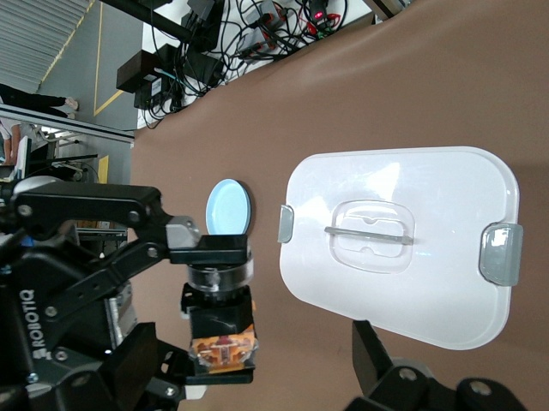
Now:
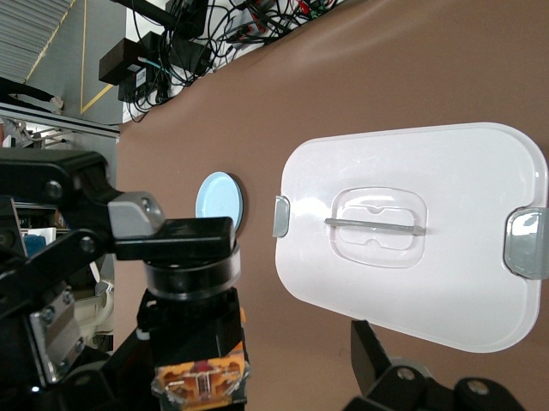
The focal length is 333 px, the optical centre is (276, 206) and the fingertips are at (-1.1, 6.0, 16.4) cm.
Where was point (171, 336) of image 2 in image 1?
[204, 317]
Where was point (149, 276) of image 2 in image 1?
[190, 274]
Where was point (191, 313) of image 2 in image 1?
[218, 301]
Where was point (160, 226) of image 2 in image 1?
[199, 240]
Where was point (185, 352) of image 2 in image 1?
[213, 329]
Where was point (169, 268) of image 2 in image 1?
[205, 270]
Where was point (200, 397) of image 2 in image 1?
[222, 363]
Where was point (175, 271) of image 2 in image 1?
[209, 272]
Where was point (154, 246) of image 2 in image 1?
[196, 254]
